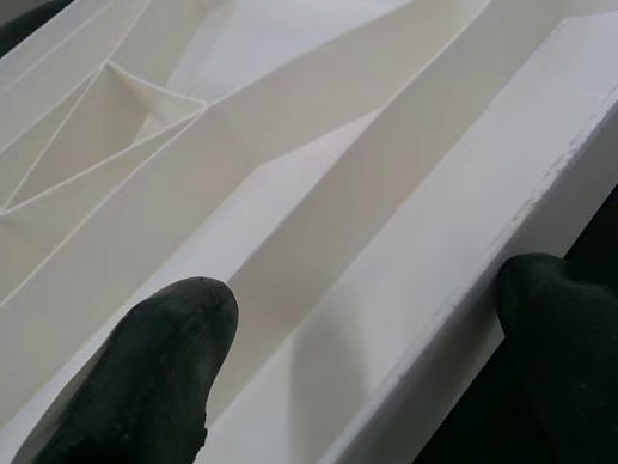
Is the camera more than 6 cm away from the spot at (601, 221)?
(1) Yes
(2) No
1

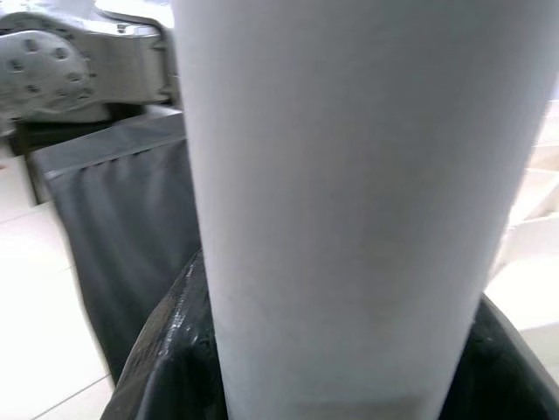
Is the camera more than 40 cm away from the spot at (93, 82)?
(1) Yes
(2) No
2

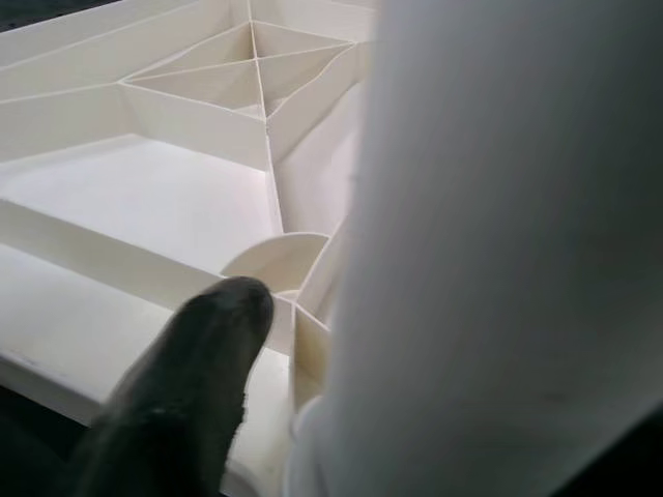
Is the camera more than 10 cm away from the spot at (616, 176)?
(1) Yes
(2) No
2

